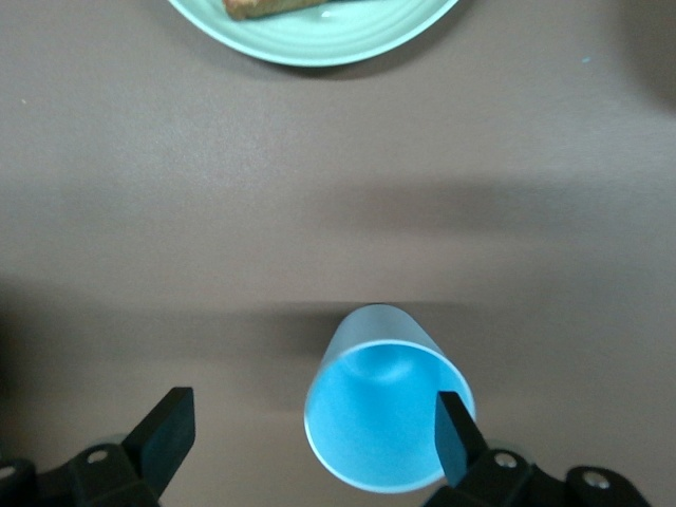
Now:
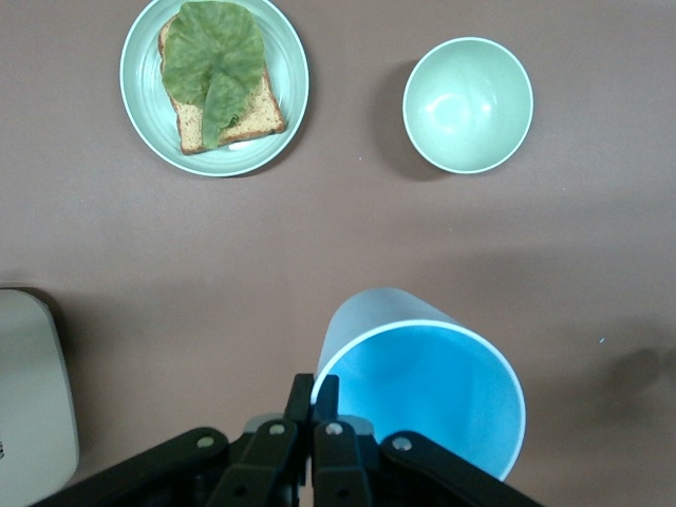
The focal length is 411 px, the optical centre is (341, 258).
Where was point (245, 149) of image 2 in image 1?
[353, 20]
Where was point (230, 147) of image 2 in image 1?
[323, 13]
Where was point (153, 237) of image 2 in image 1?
[157, 185]
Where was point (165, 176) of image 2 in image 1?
[187, 66]
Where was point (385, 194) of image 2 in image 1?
[620, 140]
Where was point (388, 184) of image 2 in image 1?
[631, 119]
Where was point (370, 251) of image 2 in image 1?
[569, 251]
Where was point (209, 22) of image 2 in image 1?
out of view
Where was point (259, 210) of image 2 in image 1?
[365, 150]
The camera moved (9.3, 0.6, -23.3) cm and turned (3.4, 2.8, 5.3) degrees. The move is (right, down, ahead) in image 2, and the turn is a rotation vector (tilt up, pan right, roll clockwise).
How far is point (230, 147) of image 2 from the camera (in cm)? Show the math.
Match in image 1: (323, 13)
Lens distortion: small
Corrected for the turn = (323, 13) rotated by (-3.4, -2.8, -5.3) degrees = (283, 47)
Parallax in y = 47 - 147 = -100 px
Pixels from centre = 47 - 258 = -211 px
Depth = (focal length · move down - pixels from centre · move ahead) / parallax = (411 · 0.6 - (-211) · (-23.3)) / (-100) = (246.6 - 4916.3) / (-100) = -4669.7 / (-100) = 46.7 cm
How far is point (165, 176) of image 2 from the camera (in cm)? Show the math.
Match in image 1: (187, 66)
Lens distortion: small
Corrected for the turn = (187, 66) rotated by (-3.4, -2.8, -5.3) degrees = (152, 107)
Parallax in y = 107 - 176 = -69 px
Pixels from centre = 107 - 258 = -151 px
Depth = (focal length · move down - pixels from centre · move ahead) / parallax = (411 · 0.6 - (-151) · (-23.3)) / (-69) = (246.6 - 3518.3) / (-69) = -3271.7 / (-69) = 47.4 cm
